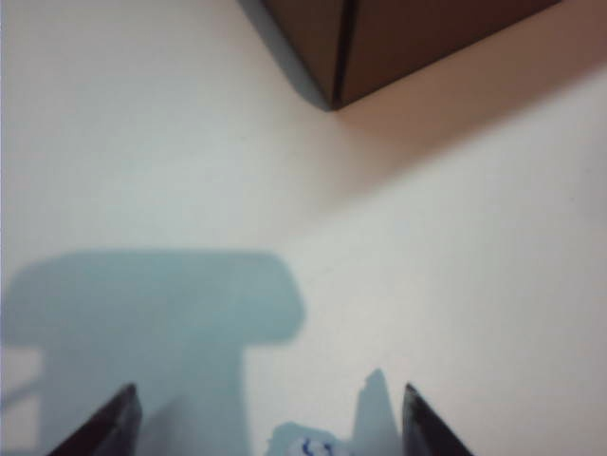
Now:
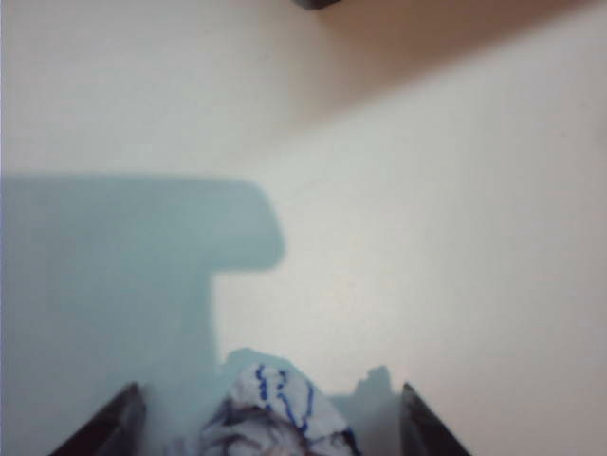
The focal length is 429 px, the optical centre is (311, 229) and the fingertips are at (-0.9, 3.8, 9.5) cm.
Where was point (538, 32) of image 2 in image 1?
[536, 110]
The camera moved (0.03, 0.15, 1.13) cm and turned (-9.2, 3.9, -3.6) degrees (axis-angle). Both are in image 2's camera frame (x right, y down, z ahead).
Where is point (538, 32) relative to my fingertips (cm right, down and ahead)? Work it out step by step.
Same point in image 1: (536, 110)
Lens distortion: small
Without the rotation = (536, 110) rotated by (9.2, -3.9, 3.6) degrees = (521, 52)
Parallax in y = 52 − 32 = 20 px
Pixels from centre = 52 − 229 = -177 px
Depth = (focal length × move down − pixels from centre × move ahead) ÷ parallax = (429 × 0.15 − (-177) × 1.13) ÷ 20 = (64.35 − (-200.01)) ÷ 20 = 264.36 ÷ 20 = 13.2 cm
Right of the camera = (x − centre x) × depth ÷ focal length = (538 − 311) × 13.2 ÷ 429 = 7.0 cm
Down from the camera = (y − centre y) × depth ÷ focal length = (32 − 229) × 13.2 ÷ 429 = -6.1 cm
Offset = (right, down, depth) − fingertips = (7.0, -6.1, 13.2) − (-0.9, 3.8, 9.5) = (7.9, -9.9, 3.7) cm
Between the fingers? no
